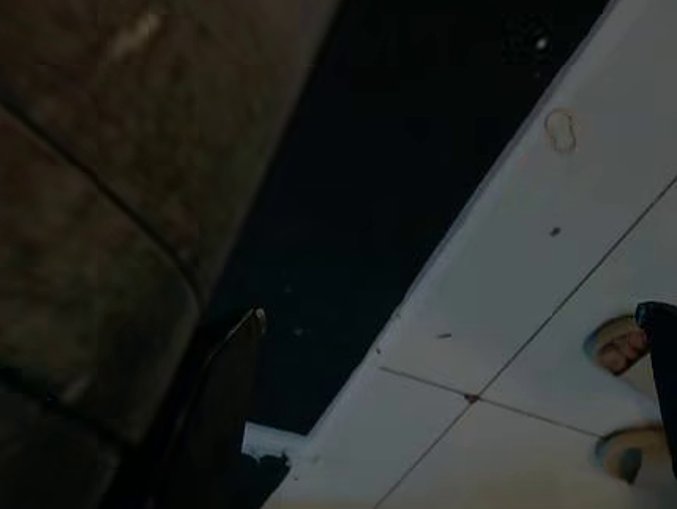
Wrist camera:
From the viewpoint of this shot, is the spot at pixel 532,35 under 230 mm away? no
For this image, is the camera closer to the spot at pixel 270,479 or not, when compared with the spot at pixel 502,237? no
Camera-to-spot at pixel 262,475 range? 862 mm
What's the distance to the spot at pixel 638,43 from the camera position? 524 mm
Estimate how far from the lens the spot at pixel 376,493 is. 878 mm
